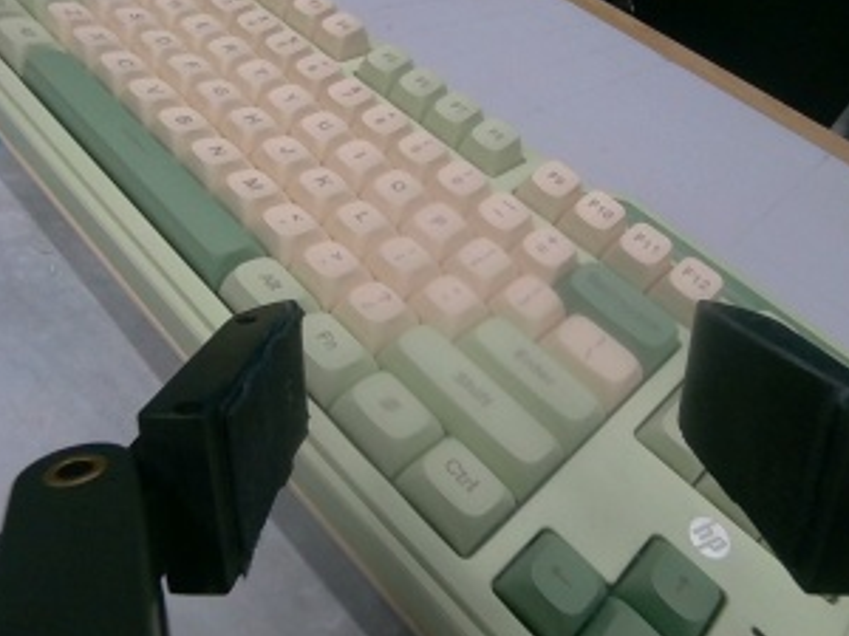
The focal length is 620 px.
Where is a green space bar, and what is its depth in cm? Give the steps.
Position in the image: (182, 210)
Edges: (118, 182), (159, 143)
Size in pixels = √((159 − 118)² + (182 − 143)²) = 57 px
True size ≈ 1.7 cm
Distance from the camera = focal length × true size ÷ size in pixels = 620 × 1.7 ÷ 57 = 18.5 cm
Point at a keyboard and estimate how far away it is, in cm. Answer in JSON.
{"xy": [270, 165], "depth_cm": 19.3}
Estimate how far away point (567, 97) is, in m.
0.34
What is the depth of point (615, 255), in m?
0.20
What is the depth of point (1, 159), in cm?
20.6
